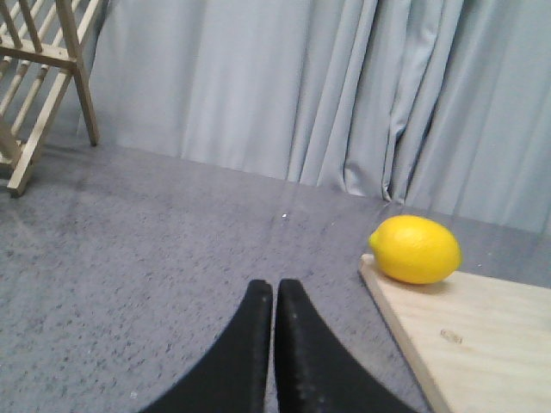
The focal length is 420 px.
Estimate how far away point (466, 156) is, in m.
0.822
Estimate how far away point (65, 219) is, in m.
0.432
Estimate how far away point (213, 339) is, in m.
0.305
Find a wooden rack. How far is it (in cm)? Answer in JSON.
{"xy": [39, 77], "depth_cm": 54.2}
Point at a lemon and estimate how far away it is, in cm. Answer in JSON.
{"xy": [417, 249], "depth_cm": 39.2}
